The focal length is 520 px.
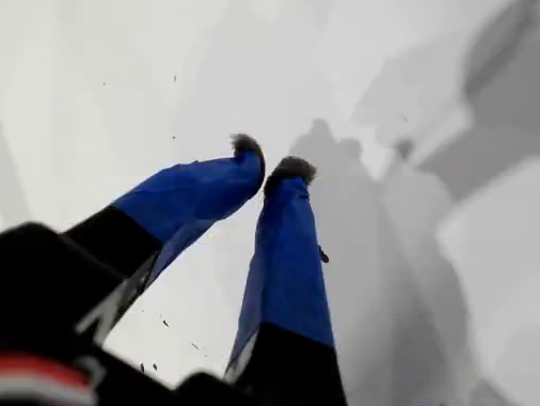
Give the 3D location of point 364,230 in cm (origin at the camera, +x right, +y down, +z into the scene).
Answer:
(3.2, 0.9, 17.9)

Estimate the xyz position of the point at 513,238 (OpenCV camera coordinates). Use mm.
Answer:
(72, 11, 156)

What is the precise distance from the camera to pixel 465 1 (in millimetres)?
157

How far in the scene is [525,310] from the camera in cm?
15.6

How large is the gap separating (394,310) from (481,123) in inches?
2.62

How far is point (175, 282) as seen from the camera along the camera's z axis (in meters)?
0.23

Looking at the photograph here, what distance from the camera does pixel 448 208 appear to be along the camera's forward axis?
0.539ft

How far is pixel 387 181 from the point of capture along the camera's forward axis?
17.4cm

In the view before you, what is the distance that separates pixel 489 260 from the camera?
15.9 centimetres

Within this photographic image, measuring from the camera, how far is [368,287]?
0.592 feet

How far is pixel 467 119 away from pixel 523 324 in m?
0.06

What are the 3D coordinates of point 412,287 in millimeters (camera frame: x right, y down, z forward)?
(47, 28, 173)

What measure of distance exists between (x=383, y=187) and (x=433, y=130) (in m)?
0.02

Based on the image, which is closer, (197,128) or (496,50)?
(496,50)

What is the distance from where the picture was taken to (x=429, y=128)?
0.17m

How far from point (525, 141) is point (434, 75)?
3.3 cm

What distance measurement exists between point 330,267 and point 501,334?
0.06 metres

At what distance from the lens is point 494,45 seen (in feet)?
0.50

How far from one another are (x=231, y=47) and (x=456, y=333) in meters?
0.13
